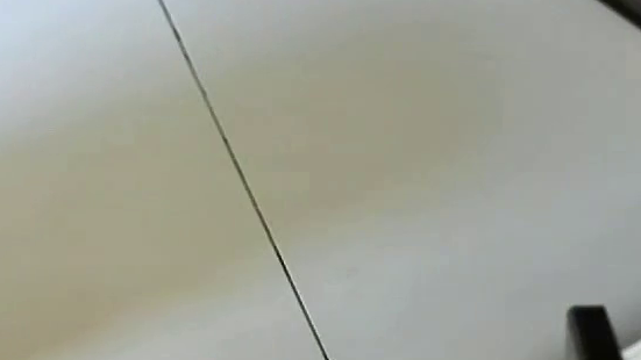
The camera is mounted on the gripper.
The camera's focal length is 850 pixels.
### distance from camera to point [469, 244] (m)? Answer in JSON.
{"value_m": 0.511}

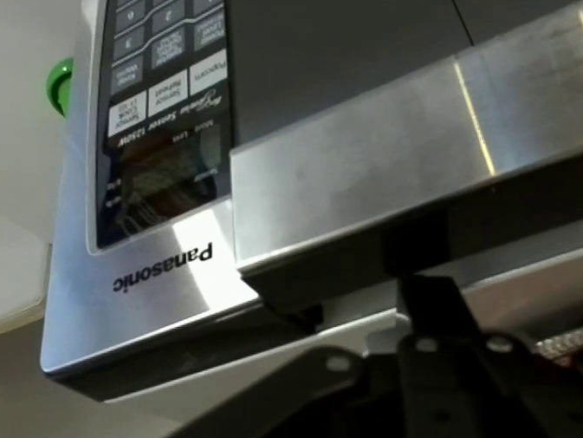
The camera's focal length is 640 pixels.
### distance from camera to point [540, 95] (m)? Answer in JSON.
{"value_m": 0.147}

